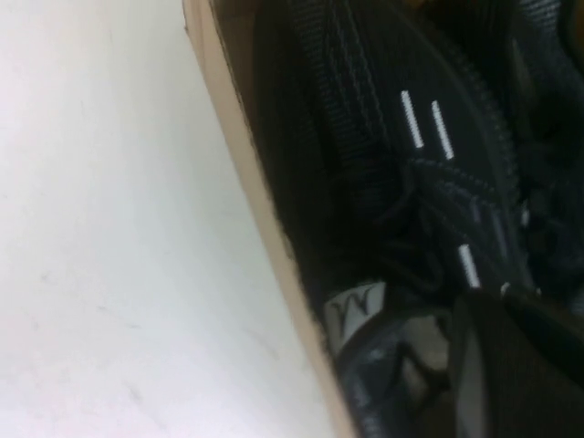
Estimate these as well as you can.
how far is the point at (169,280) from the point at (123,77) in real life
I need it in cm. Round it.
11

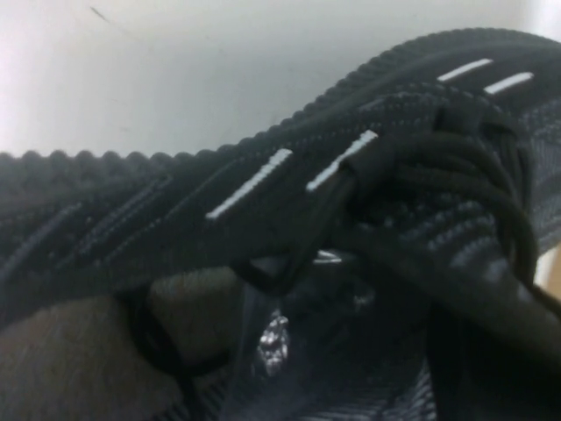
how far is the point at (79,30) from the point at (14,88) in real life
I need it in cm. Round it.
3

